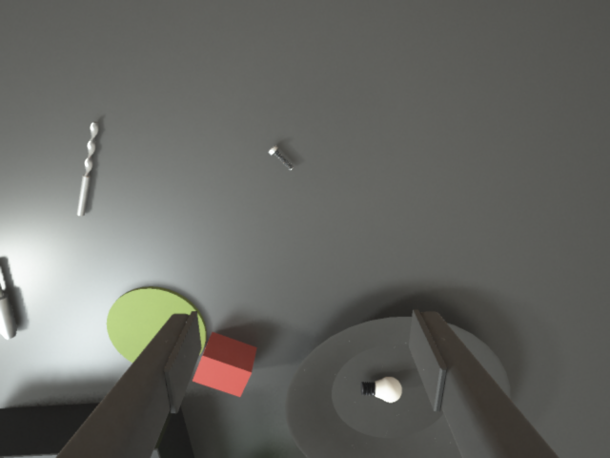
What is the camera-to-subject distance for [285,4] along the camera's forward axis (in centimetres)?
25.0

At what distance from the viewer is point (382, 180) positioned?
29.2 centimetres

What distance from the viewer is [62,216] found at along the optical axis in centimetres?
30.7

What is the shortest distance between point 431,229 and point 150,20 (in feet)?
0.82

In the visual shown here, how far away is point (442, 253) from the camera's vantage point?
0.31 meters

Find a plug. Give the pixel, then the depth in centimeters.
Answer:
[7,317], 33.1 centimeters

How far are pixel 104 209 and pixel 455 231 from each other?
0.906ft

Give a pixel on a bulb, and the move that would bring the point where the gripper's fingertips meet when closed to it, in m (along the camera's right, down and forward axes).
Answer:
(382, 388), offset (0.068, 0.105, 0.204)

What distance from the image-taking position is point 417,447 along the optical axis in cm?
37.9

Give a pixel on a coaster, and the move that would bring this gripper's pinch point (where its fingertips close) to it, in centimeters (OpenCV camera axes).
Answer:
(145, 318), offset (-13.8, 4.2, 20.0)

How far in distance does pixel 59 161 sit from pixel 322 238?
207 mm

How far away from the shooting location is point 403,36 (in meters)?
0.26

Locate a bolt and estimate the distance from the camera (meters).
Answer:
[280,156], 0.281 meters

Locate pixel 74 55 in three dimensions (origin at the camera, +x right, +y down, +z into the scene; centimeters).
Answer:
(-15.7, -11.8, 26.4)

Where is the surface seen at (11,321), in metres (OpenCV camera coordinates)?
(-0.253, 0.079, 0.335)

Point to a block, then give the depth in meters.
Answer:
[226, 364], 0.318 meters

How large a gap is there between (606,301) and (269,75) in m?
0.33

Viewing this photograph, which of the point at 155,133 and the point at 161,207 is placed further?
the point at 161,207

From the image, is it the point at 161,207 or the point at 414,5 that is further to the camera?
the point at 161,207

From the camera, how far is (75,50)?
0.862 feet

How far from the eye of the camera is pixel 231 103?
0.897 ft

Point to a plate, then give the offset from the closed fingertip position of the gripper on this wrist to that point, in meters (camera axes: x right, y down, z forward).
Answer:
(373, 422), offset (0.066, 0.152, 0.239)
